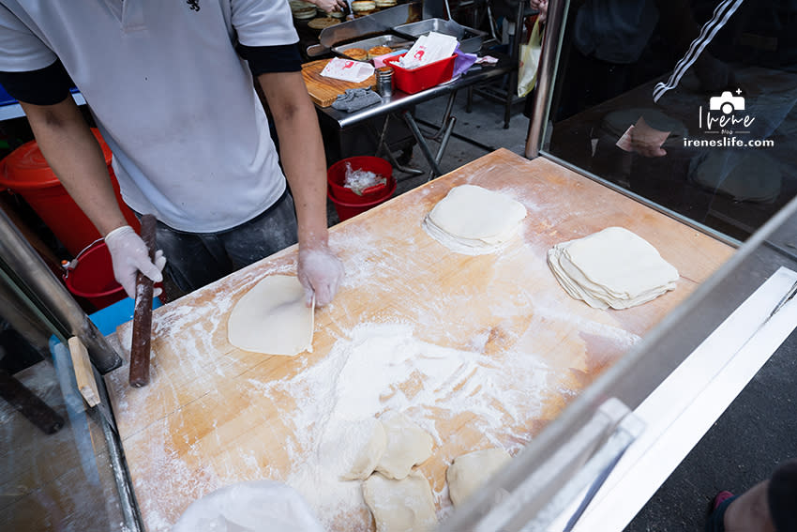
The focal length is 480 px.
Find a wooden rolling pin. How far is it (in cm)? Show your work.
Position in the image: (143, 313)
Edges: (138, 387), (149, 214)
Apparent size = sqrt((149 - 138)^2 + (387 - 214)^2) = 173 px
True size ≈ 30.4 cm
Depth = focal length * true size / apparent size = 480 * 30.4 / 173 = 84.3 cm
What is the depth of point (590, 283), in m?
0.940
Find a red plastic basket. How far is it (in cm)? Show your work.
Position in the image: (421, 74)
Edges: (393, 77), (453, 71)
Apparent size = sqrt((453 - 393)^2 + (77 - 71)^2) = 60 px
True size ≈ 21.4 cm
Depth = focal length * true size / apparent size = 480 * 21.4 / 60 = 171.2 cm
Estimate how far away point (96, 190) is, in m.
0.964
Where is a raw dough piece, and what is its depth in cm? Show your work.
Position in the image: (611, 269)
Edges: (548, 261), (677, 277)
Apparent size = sqrt((677 - 548)^2 + (277 - 261)^2) = 130 px
True size ≈ 26.1 cm
Depth = focal length * true size / apparent size = 480 * 26.1 / 130 = 96.4 cm
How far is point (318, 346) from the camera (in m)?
0.893
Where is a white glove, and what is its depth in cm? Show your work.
Position in the image: (132, 259)
Edges: (113, 230), (157, 295)
Apparent size = sqrt((157 - 113)^2 + (295 - 230)^2) = 78 px
True size ≈ 15.0 cm
Depth = focal length * true size / apparent size = 480 * 15.0 / 78 = 92.3 cm
